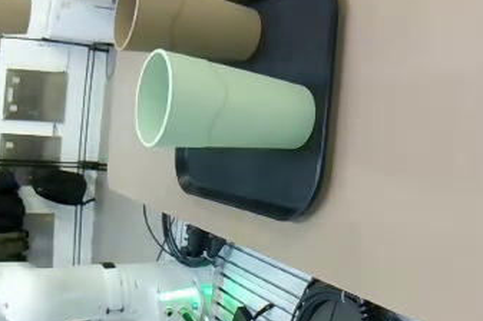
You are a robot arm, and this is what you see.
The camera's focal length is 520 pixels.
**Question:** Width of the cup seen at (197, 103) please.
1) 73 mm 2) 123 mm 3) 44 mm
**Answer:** 1

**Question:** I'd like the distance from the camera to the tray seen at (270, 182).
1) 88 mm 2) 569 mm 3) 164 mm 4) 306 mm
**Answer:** 2

